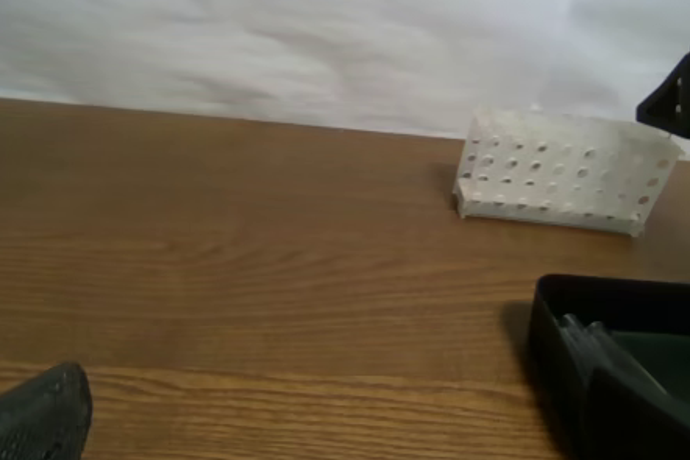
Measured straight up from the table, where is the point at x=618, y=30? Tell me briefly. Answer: Its height is 15 cm.
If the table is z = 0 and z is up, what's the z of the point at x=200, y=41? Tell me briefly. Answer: Its height is 9 cm.
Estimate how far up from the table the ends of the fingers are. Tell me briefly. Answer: The drop is 17 cm.
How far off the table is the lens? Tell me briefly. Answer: The camera is at 25 cm.
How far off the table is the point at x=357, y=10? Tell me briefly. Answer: Its height is 14 cm.
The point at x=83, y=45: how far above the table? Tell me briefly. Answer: Its height is 7 cm.
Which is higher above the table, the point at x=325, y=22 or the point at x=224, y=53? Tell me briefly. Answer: The point at x=325, y=22 is higher.
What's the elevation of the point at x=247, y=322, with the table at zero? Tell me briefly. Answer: Its height is 0 cm.
